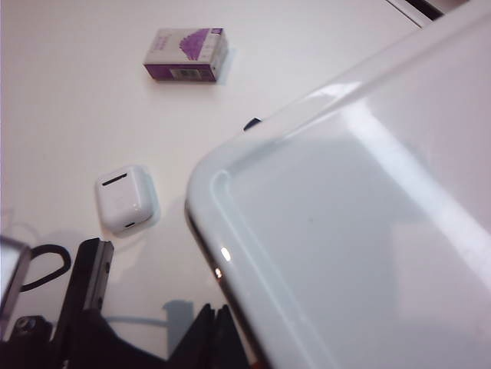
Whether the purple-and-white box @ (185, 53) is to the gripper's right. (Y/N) N.
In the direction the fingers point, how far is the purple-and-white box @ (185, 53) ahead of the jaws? 0.305 m.
